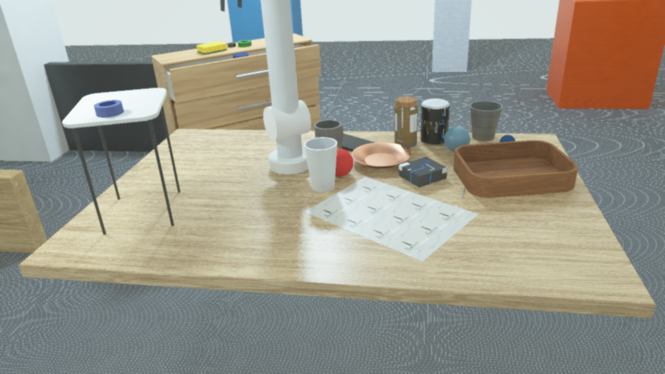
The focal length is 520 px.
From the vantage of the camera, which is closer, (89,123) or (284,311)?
(89,123)

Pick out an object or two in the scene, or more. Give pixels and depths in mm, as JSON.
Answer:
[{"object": "box", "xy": [422, 171], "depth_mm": 1193}, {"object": "cup", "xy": [485, 119], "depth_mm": 1373}, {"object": "ball", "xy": [456, 138], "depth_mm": 1312}]

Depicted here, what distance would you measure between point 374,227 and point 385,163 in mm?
299

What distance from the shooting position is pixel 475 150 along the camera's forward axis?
4.186ft

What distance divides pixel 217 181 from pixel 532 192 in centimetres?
72.9

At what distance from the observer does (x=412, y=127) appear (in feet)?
4.447

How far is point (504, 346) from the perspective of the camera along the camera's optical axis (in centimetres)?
158.1

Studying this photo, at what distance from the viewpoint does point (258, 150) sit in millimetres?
1430

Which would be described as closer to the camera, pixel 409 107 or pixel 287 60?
pixel 287 60

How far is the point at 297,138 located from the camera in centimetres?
126.9

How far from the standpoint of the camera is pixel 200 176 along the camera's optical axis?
1299 mm

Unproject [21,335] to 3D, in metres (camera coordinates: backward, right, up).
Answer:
(-1.726, -1.033, -0.495)

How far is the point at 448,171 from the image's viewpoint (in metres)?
1.254

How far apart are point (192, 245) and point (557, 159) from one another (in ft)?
2.788

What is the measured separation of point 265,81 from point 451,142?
1099 millimetres

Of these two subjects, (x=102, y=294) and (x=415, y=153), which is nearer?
(x=415, y=153)

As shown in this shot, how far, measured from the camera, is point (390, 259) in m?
0.944

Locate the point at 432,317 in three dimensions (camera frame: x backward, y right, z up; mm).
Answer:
(-1711, 329, -429)
